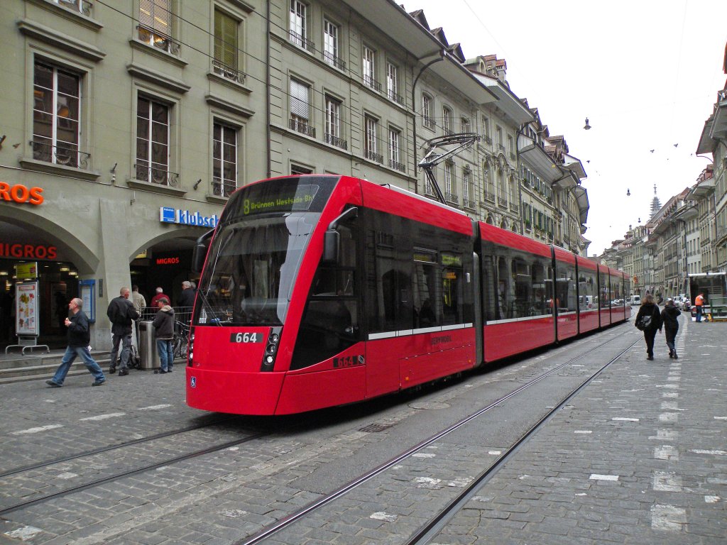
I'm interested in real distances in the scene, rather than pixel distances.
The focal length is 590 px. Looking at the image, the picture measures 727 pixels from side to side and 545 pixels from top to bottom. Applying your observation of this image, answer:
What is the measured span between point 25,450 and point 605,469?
218 inches

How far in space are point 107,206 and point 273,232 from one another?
28.6 feet

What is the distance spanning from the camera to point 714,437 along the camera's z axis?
237 inches

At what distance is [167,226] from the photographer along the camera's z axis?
15.5 m

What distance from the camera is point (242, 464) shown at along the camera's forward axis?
5457 millimetres

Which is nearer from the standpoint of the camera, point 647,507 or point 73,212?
point 647,507

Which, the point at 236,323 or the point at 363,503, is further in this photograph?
the point at 236,323

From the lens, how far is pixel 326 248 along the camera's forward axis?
6.54 meters

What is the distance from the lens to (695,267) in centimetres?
7331

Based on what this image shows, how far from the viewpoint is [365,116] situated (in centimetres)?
2348

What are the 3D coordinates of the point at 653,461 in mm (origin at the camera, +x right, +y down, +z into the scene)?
(2531, 1651, 5180)

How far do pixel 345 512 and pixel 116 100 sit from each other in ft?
42.9

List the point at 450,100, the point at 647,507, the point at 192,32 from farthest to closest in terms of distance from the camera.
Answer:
1. the point at 450,100
2. the point at 192,32
3. the point at 647,507

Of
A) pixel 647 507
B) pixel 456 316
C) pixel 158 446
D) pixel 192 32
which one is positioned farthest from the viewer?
pixel 192 32

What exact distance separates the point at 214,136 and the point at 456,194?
639 inches

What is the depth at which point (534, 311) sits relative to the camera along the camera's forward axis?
14.8 m

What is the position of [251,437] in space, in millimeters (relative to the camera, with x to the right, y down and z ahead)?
(-1228, 1813, 6520)

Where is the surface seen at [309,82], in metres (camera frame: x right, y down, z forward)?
(-1.84, -6.52, 20.39)

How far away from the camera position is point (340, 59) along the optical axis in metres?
22.0

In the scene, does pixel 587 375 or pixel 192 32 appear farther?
pixel 192 32

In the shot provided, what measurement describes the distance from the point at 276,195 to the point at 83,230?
27.3ft

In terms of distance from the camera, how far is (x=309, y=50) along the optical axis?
20547mm

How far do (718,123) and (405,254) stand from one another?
4715 cm
